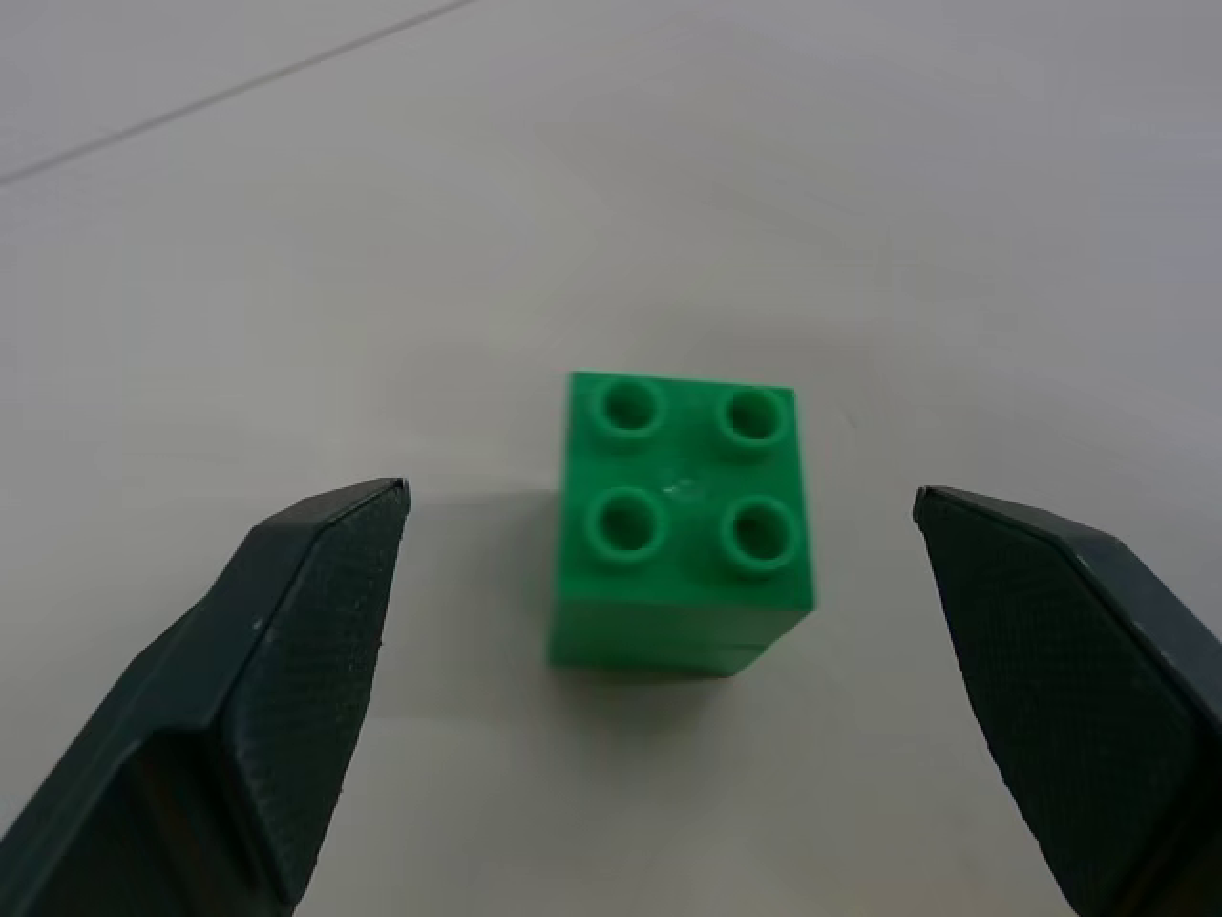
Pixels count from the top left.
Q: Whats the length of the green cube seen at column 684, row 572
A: ~4.4 centimetres
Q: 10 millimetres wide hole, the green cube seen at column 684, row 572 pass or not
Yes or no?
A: no
